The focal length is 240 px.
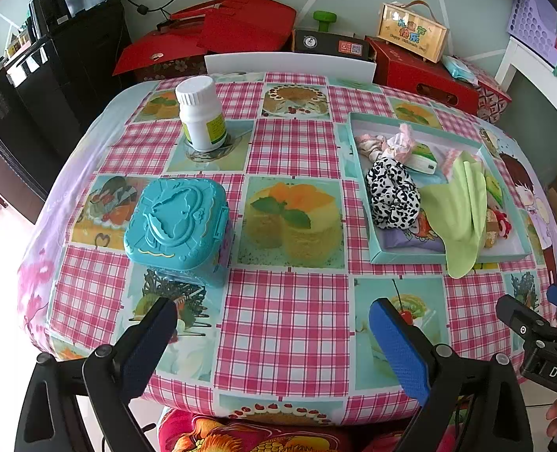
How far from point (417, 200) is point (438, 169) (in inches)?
4.48

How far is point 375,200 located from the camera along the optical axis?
24.6 centimetres

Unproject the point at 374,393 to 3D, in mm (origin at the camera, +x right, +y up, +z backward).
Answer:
(91, -155, -173)

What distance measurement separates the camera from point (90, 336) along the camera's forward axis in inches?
7.60

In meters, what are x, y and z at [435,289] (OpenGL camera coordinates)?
(0.177, -0.070, -0.224)

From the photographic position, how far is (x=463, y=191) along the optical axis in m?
0.232

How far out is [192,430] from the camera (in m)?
0.167

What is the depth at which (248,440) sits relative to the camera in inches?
5.87

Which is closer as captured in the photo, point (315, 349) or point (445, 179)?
point (315, 349)

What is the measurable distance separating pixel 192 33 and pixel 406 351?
747 mm

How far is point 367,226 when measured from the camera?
256 millimetres

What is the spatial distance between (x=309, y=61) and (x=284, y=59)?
58 millimetres

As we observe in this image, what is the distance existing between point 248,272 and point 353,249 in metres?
0.113

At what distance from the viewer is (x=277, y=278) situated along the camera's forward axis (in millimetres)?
238

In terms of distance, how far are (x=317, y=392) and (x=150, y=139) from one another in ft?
1.370

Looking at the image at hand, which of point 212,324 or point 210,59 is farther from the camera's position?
point 210,59

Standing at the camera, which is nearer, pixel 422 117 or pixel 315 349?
pixel 315 349

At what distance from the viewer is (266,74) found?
1.423ft

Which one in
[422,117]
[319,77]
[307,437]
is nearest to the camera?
[307,437]

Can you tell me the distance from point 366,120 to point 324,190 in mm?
154

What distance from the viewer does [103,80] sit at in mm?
486

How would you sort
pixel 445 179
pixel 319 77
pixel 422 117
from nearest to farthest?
pixel 445 179 → pixel 422 117 → pixel 319 77

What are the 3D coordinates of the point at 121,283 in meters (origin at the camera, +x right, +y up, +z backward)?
(-0.179, -0.065, -0.228)
